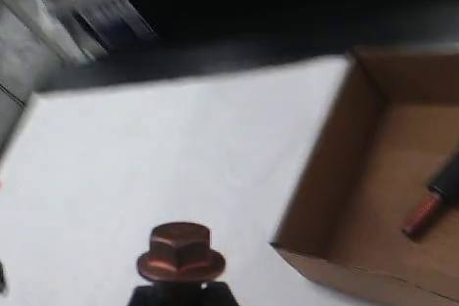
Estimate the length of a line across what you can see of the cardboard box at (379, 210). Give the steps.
Physical size: about 16.5 cm
Opposite edges: (379, 53), (379, 303)
Size in the image = 303 - 53 = 250 px
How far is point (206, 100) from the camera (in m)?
0.512
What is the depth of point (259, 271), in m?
0.356
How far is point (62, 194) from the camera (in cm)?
58.7
